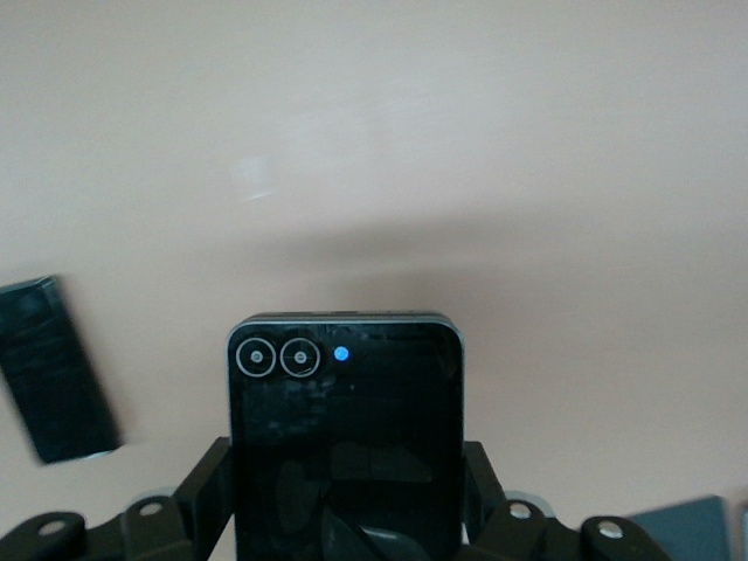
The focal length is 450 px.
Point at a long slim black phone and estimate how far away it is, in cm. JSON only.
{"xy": [53, 368], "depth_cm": 37.1}
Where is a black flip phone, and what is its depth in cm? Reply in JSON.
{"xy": [345, 399], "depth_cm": 14.0}
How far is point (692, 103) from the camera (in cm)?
32.6
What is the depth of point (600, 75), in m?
0.322
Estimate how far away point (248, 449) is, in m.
0.142
